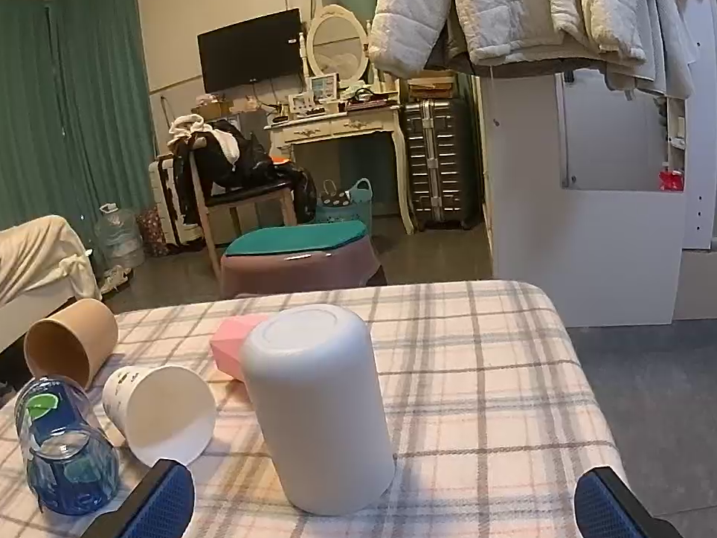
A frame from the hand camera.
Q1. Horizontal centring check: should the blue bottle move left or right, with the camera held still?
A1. Right.

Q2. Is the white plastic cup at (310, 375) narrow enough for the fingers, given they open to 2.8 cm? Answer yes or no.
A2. No.

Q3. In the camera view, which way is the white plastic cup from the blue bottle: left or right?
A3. Right.

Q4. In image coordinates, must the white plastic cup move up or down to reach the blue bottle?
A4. Down.

